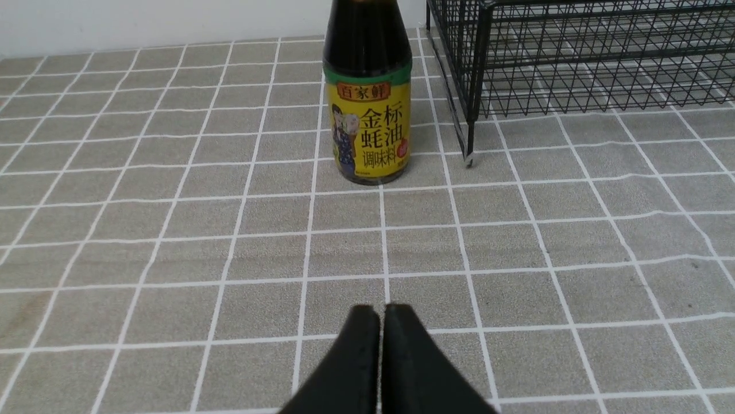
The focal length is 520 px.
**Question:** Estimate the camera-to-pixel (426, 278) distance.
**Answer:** 30.8 cm

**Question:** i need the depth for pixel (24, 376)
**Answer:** 26.7 cm

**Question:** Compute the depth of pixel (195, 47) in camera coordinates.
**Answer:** 54.4 cm

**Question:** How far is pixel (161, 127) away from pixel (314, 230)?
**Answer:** 18.7 cm

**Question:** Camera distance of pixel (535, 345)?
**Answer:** 27.3 cm

